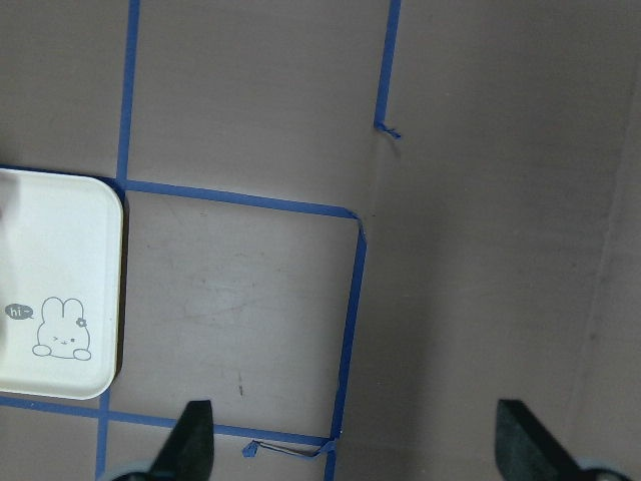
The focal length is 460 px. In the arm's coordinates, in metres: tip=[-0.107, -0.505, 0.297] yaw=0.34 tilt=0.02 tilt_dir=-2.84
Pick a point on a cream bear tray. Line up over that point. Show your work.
Cream bear tray: at (61, 220)
Where the gripper would land: (342, 268)
Error right in the picture ≈ -0.277 m
Error up in the picture ≈ 0.049 m
Picture right, in the arm's axes = (cos(yaw), sin(yaw)) = (cos(0.34), sin(0.34)) = (0.943, 0.333)
Picture up, in the arm's axes = (-sin(yaw), cos(yaw)) = (-0.333, 0.943)
Move = error right × picture right + error up × picture up = -0.277 × (0.943, 0.333) + 0.049 × (-0.333, 0.943) = (-0.278, -0.046) m
Target = tip + move = (-0.107, -0.505) + (-0.278, -0.046) = (-0.385, -0.551) m
Length of the move = √((-0.278)² + (-0.046)²) = 0.282 m
Lined up before moving (within 0.02 m)? 0.282 ≥ 0.02, so no
